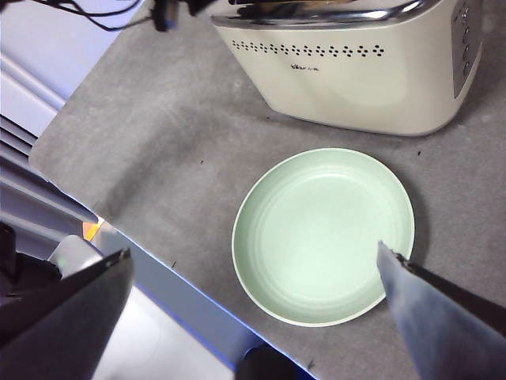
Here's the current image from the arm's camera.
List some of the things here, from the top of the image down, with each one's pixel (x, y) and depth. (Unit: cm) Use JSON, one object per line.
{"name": "cream toaster", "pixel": [405, 67], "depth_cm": 30.5}
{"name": "light green plate", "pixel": [306, 236], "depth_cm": 40.9}

